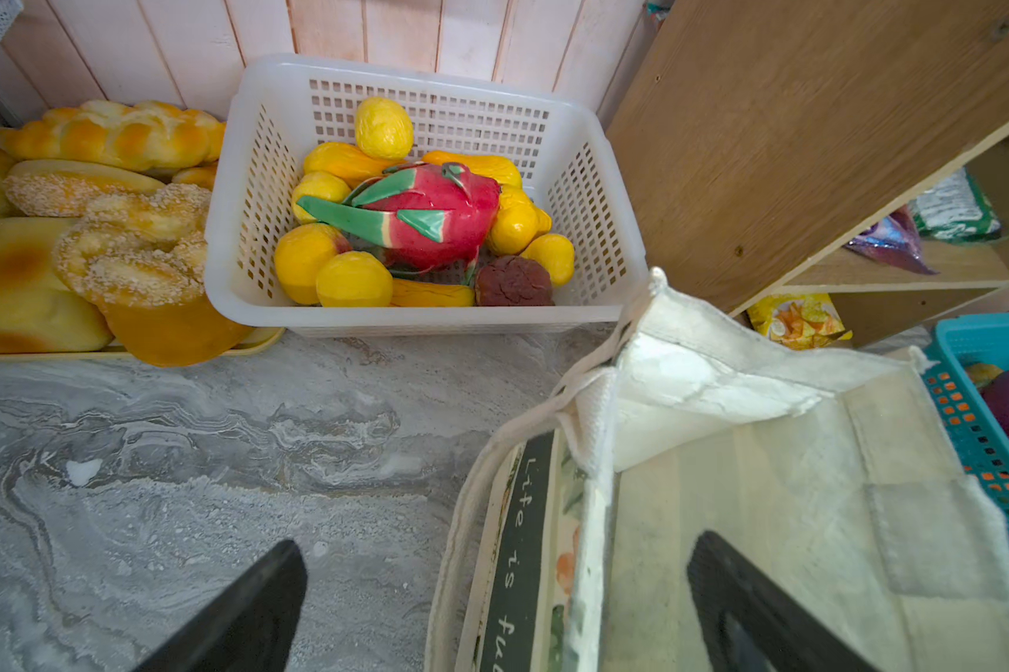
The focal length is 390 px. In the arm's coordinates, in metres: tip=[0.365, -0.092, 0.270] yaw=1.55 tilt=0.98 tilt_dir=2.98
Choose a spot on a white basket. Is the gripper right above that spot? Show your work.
White basket: at (421, 321)
Going straight down, the gripper lands at: (423, 562)
Error right in the picture: about -0.021 m
Error up in the picture: about 0.144 m
Picture right, in the arm's axes = (cos(yaw), sin(yaw)) = (cos(1.55), sin(1.55)) = (0.021, 1.000)
Picture up, in the arm's axes = (-sin(yaw), cos(yaw)) = (-1.000, 0.021)
Move = error right * picture right + error up * picture up = -0.021 * (0.021, 1.000) + 0.144 * (-1.000, 0.021) = (-0.144, -0.018) m
Goal = tip + move = (0.365, -0.092) + (-0.144, -0.018) = (0.221, -0.110) m
Length of the move = sqrt((-0.144)^2 + (-0.018)^2) = 0.145 m
Lined up (within 0.02 m)? 0.145 >= 0.02, so no
